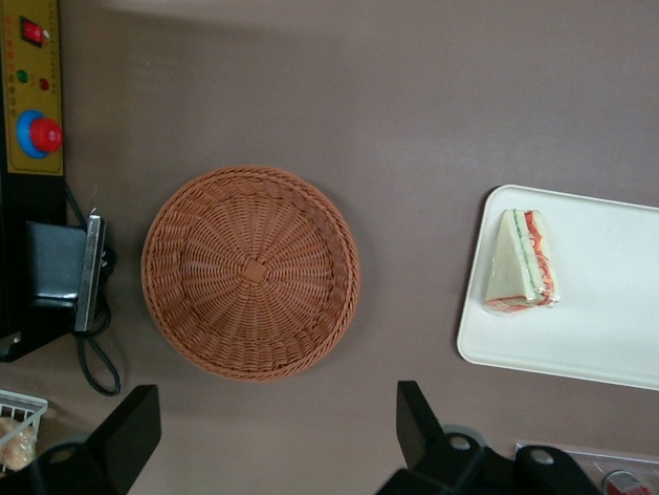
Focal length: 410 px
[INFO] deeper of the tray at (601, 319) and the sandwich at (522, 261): tray
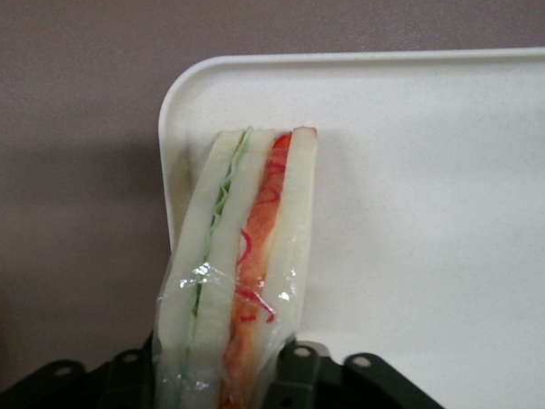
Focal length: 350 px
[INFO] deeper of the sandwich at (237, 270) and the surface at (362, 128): surface at (362, 128)
